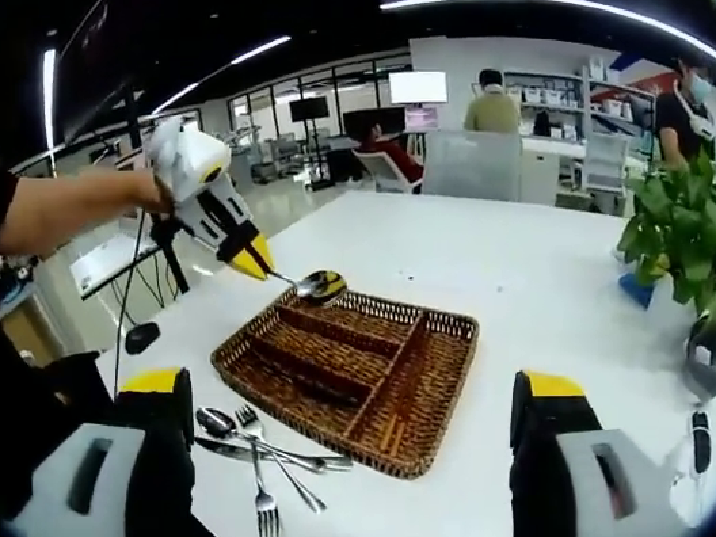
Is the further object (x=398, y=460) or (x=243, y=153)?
(x=243, y=153)

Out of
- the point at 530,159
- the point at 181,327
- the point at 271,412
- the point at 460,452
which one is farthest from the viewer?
the point at 530,159

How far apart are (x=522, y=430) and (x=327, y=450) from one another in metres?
0.309

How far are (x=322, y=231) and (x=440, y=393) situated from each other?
69.9cm

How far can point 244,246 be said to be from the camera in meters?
0.308

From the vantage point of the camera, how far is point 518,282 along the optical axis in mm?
581

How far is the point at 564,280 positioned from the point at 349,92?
582.2cm

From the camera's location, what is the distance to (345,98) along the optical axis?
202.25 inches

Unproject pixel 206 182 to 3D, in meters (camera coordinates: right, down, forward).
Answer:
(-0.151, -0.084, 0.249)

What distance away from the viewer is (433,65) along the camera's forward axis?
13.320 feet

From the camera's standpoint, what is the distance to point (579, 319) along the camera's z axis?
0.436m

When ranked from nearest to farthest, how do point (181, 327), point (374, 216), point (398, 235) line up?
point (181, 327), point (398, 235), point (374, 216)

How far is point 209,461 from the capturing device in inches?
10.94

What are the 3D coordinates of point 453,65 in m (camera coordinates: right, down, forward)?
(1.730, -3.519, 3.901)

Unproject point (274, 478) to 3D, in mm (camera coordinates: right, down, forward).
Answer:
(-97, 257, 268)

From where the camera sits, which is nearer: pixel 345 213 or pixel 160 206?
pixel 160 206

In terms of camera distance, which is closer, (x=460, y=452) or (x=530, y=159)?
(x=460, y=452)

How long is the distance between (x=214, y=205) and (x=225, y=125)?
693.1 cm

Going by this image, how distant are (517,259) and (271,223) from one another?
3.128 metres

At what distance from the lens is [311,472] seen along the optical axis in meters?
0.277

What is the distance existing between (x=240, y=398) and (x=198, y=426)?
85mm

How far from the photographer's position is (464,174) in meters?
1.149

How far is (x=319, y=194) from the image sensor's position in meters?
4.257
